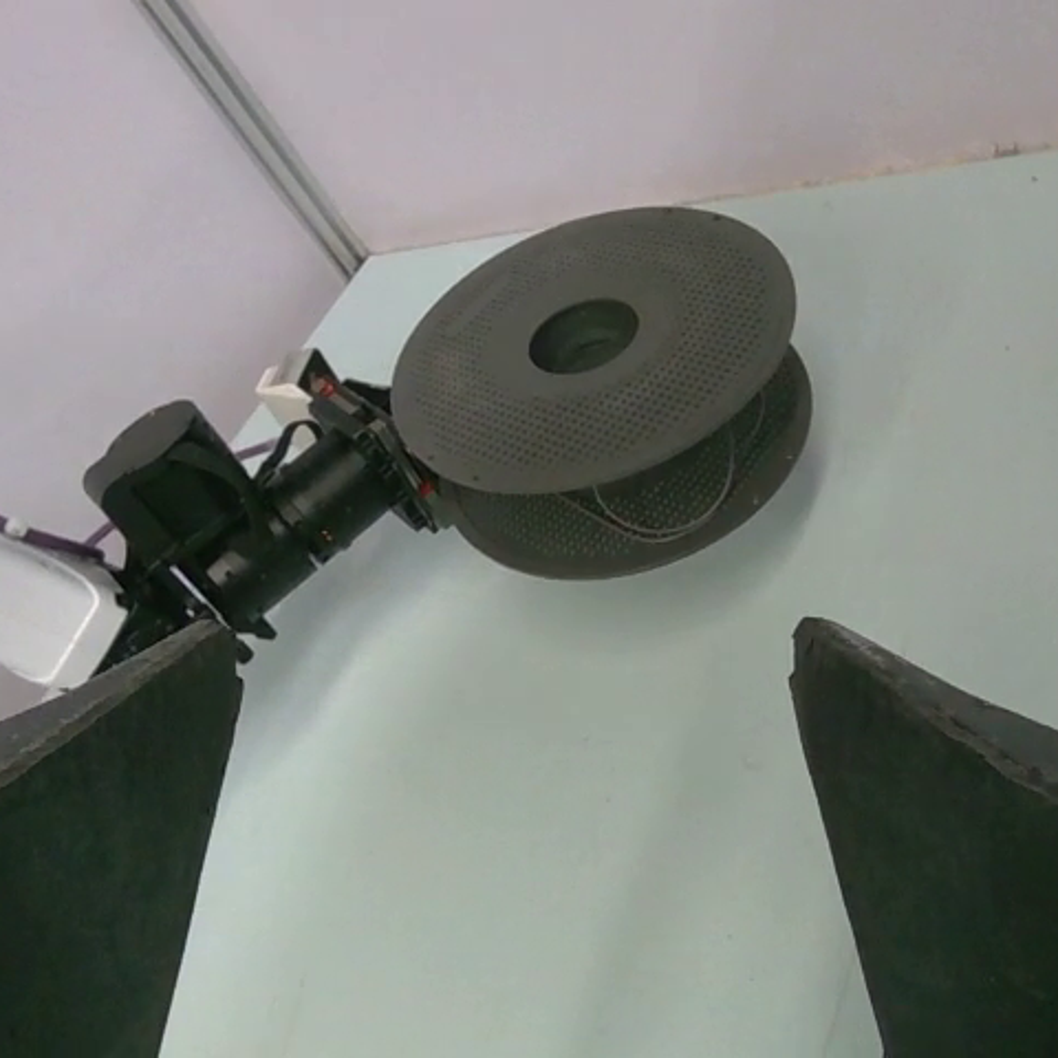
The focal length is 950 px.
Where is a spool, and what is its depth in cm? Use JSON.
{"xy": [602, 395], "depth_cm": 42.1}
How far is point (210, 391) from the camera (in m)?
0.969
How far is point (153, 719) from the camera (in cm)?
11.4
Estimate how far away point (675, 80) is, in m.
0.722
